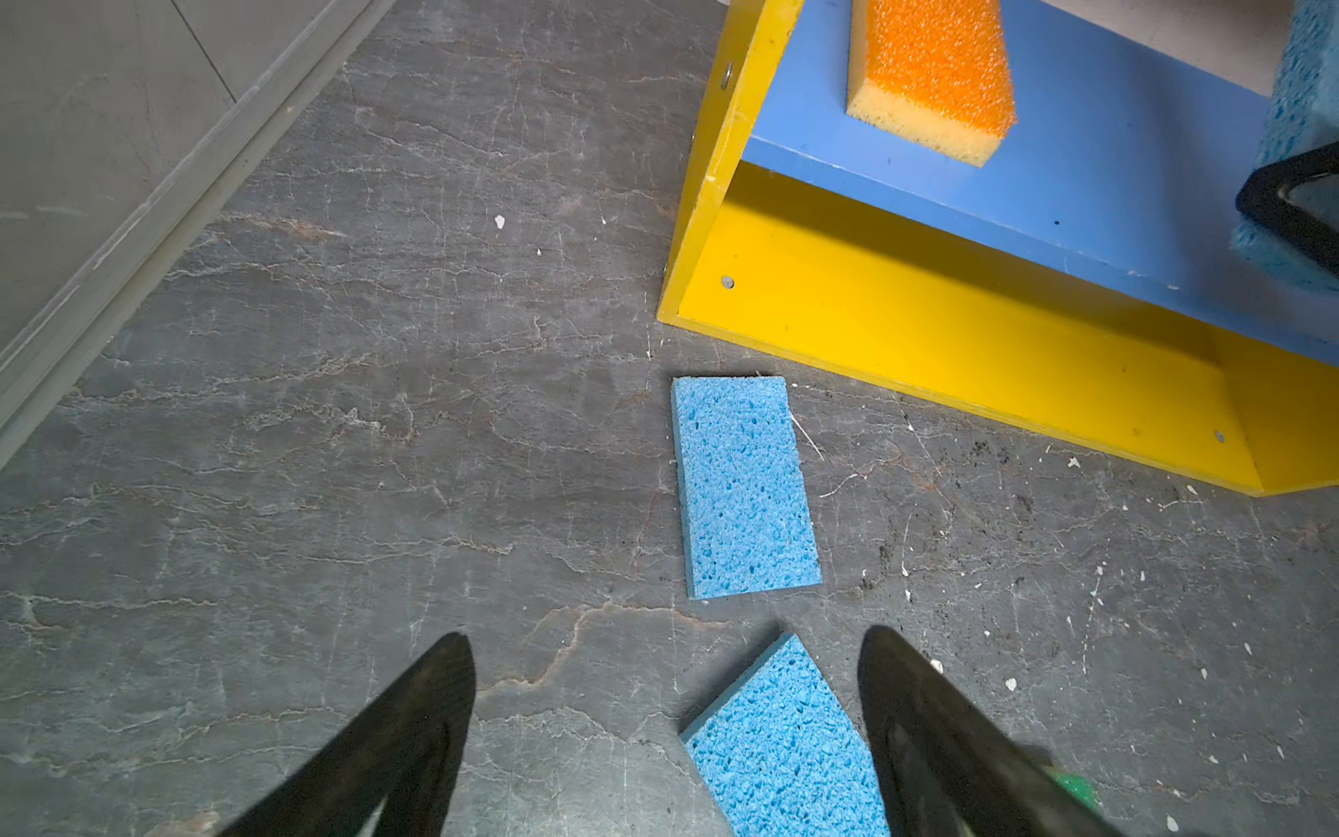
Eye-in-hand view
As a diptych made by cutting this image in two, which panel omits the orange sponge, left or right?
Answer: Left.
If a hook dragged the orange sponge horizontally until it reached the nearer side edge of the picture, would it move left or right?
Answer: Right.
